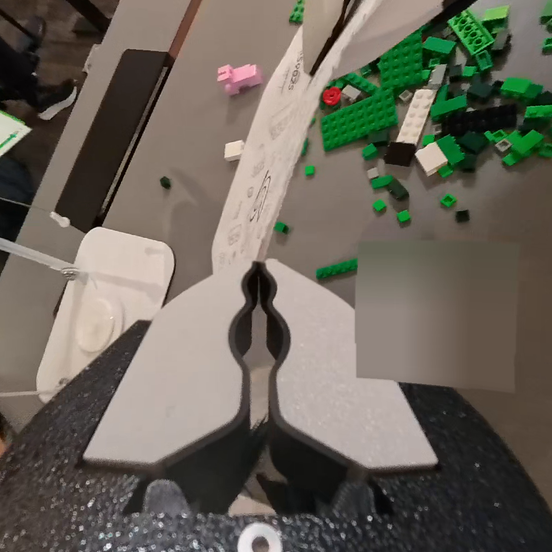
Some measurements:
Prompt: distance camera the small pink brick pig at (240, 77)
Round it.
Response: roughly 39 centimeters

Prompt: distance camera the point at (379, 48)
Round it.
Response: roughly 17 centimeters

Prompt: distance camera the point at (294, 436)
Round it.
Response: roughly 7 centimeters

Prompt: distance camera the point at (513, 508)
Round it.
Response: roughly 6 centimeters

